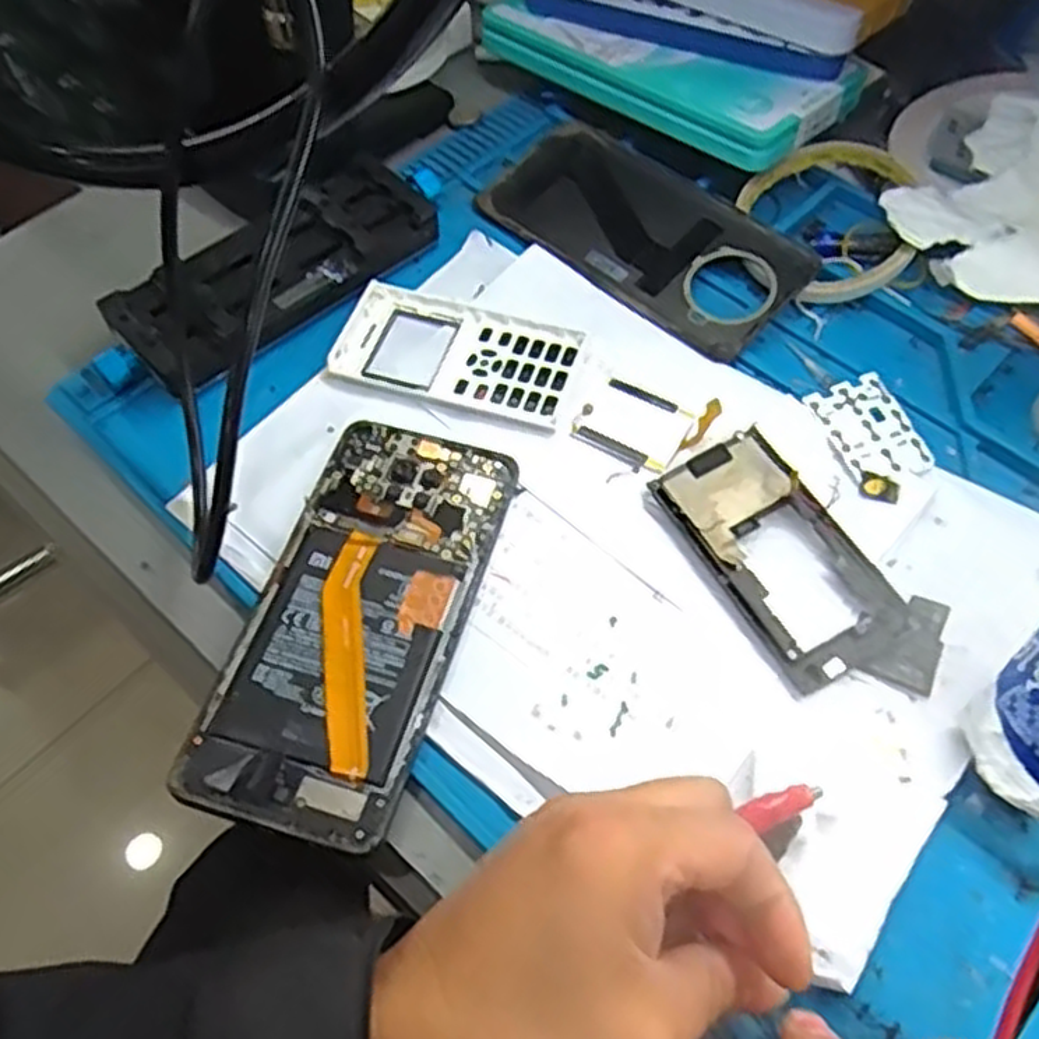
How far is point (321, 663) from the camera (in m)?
0.34
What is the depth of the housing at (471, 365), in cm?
41.1
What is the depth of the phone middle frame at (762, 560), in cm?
35.0
